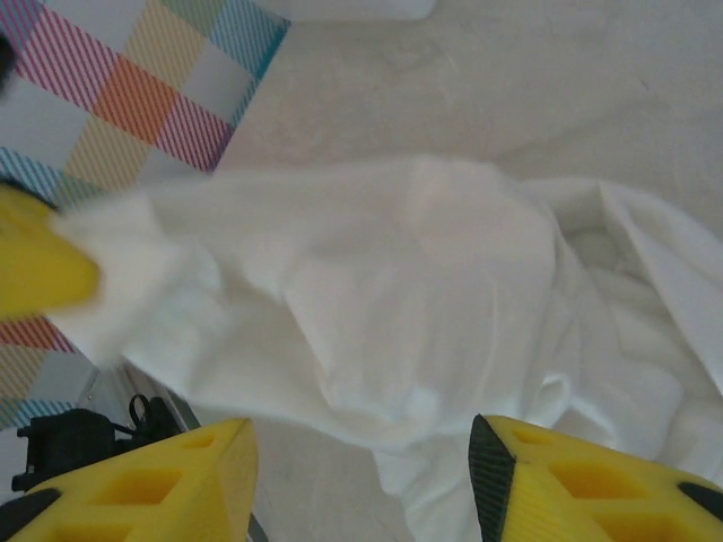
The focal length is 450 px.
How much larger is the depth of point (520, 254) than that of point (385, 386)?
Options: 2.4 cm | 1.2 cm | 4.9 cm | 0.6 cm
4.9 cm
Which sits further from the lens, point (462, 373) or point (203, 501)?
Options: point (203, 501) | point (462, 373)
point (462, 373)
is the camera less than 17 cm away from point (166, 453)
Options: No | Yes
Yes
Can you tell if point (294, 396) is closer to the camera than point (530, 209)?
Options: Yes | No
Yes
